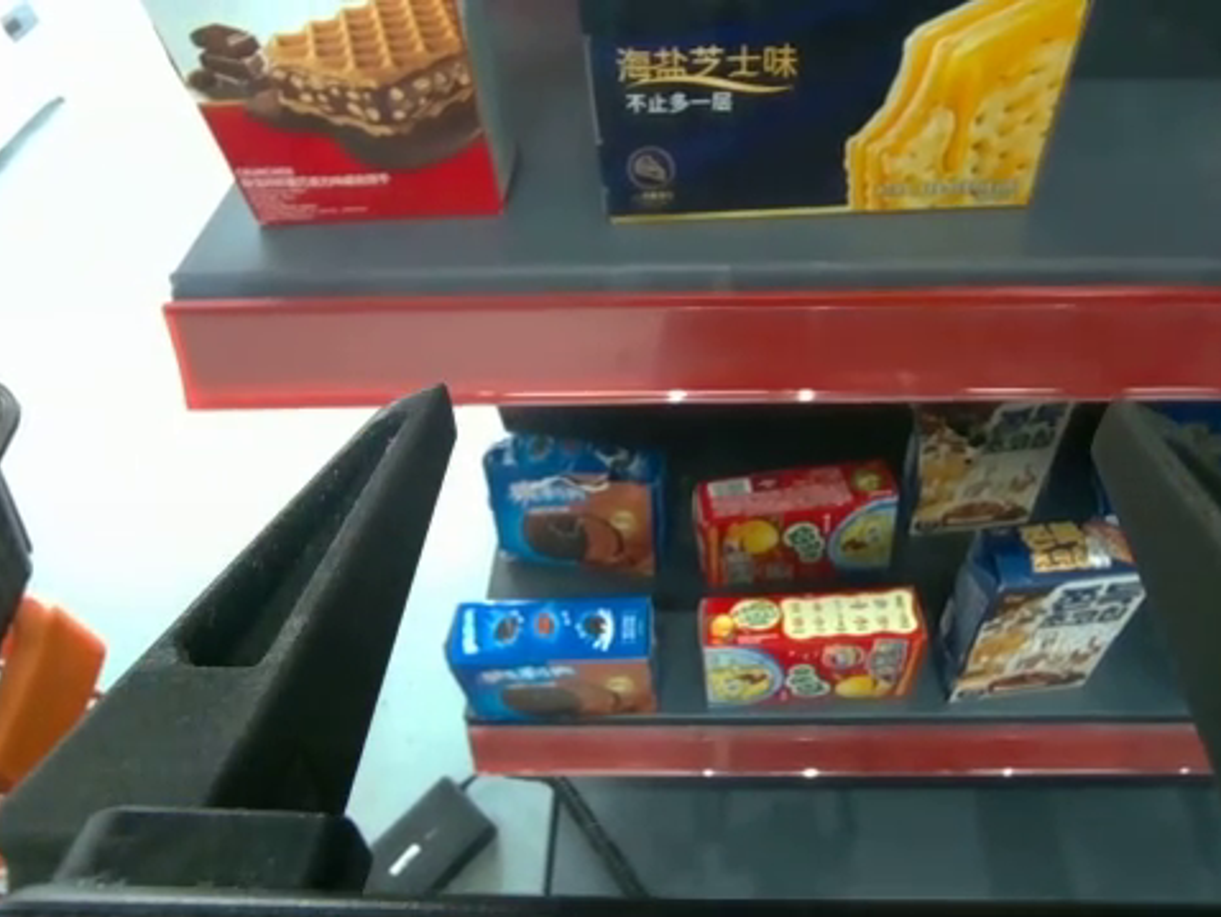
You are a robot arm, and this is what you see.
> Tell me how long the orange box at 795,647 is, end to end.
14.6 cm
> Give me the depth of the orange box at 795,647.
56.6 cm
